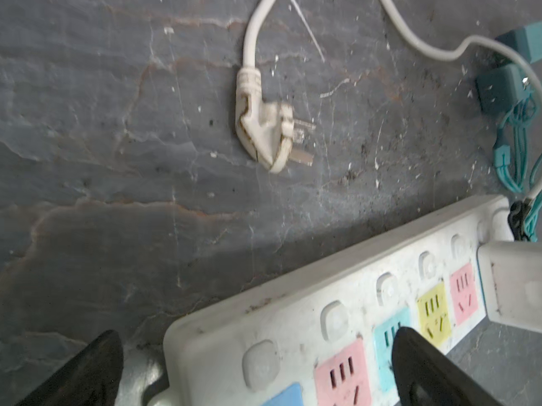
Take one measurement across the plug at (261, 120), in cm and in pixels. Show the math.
Actual size ≈ 5.2 cm
Endpoints: (236, 94), (305, 164)
Size in pixels = sqrt((305 - 236)^2 + (164 - 94)^2) = 98 px
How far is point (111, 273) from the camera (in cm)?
11.6
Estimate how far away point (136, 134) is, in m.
0.125
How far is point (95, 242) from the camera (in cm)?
11.4
